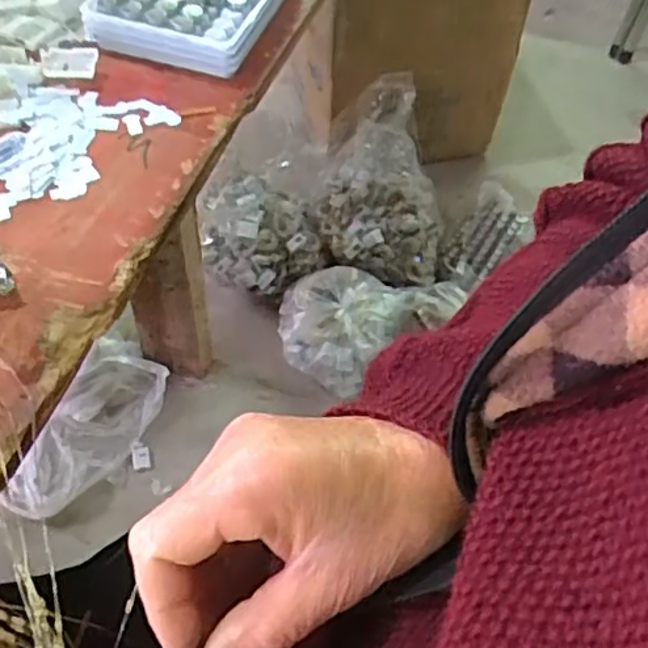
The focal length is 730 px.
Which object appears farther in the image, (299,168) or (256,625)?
(299,168)

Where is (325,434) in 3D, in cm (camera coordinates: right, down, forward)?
(0.0, 3.8, 25.2)

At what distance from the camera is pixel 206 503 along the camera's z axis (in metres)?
0.23

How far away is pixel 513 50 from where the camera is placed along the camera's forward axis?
1.09 metres

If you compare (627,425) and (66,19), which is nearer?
(627,425)

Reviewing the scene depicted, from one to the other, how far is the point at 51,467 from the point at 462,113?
0.82 meters

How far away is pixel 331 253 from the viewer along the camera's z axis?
987mm

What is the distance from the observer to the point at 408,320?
88.2 centimetres

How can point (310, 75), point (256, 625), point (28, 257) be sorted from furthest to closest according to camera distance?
point (310, 75) → point (28, 257) → point (256, 625)

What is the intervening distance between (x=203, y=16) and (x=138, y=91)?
5.7 cm

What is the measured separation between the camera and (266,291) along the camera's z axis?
97.1 cm

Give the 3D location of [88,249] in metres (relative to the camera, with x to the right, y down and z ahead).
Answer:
(-0.107, -0.033, 0.329)

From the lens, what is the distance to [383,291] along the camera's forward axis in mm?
921

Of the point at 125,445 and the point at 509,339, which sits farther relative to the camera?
the point at 125,445

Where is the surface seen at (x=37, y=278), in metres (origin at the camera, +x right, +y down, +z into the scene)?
(-0.126, -0.020, 0.316)

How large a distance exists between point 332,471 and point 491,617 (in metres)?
0.07

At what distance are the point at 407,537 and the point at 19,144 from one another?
0.27 metres

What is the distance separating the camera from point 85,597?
18.20 inches

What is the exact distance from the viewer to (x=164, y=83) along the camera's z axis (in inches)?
16.24

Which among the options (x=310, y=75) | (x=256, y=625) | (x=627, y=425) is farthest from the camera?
(x=310, y=75)

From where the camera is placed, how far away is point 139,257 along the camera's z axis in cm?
33.2

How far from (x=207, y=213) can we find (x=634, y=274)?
780 millimetres
